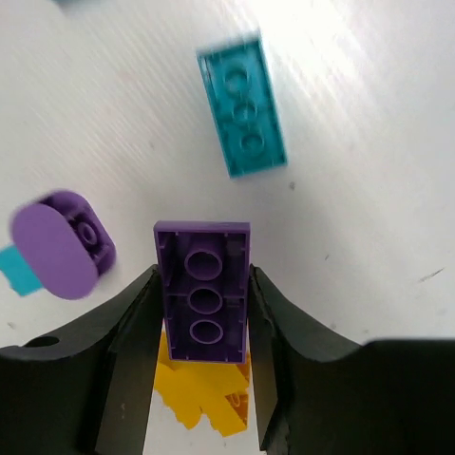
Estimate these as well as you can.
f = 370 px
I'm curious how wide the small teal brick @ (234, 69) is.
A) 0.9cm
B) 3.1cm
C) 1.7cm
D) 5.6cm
B)
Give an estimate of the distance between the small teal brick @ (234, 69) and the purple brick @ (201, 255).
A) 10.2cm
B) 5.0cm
A)
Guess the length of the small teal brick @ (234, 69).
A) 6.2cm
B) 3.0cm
A)
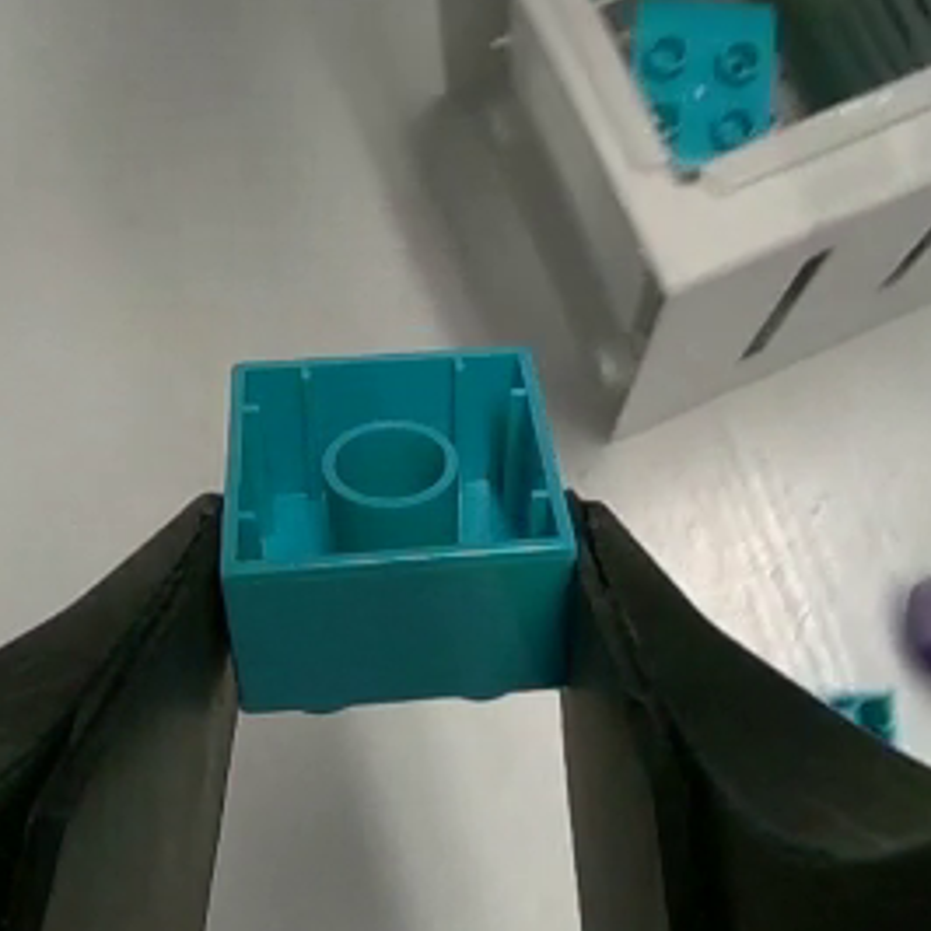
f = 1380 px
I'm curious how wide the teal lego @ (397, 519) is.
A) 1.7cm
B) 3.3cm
B)
